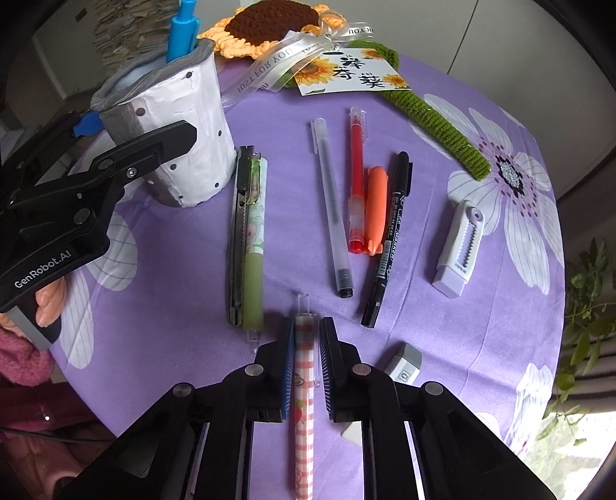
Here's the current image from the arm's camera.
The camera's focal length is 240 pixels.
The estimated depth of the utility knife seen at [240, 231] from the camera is 0.141 metres.
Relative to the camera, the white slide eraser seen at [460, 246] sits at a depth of 0.131 metres.
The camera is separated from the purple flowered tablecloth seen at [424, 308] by 0.132 metres.
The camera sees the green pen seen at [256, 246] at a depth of 0.132 metres.
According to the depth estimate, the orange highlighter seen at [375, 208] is 0.142 metres from the camera.
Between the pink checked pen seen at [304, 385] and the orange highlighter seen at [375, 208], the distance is 0.112 metres.
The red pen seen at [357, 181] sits 0.153 metres from the camera.
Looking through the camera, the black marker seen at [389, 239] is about 0.136 metres away.
